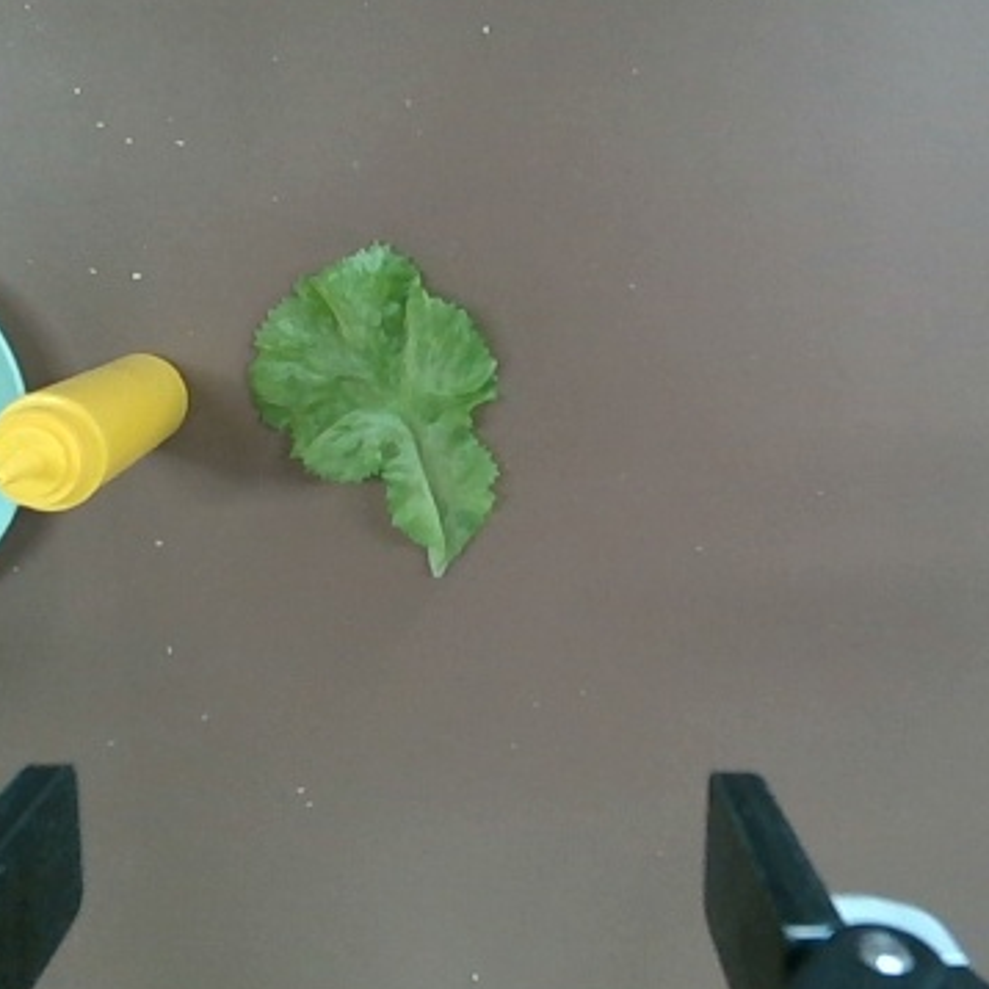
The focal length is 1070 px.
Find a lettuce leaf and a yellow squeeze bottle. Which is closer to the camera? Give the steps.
Lettuce leaf: at (371, 368), depth ≈ 54.7 cm
Yellow squeeze bottle: at (64, 437), depth ≈ 41.0 cm
Compare the depths: 41.0 < 54.7
Closer: yellow squeeze bottle
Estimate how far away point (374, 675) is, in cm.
58.5
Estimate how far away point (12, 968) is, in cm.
12.8
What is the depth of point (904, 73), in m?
0.532
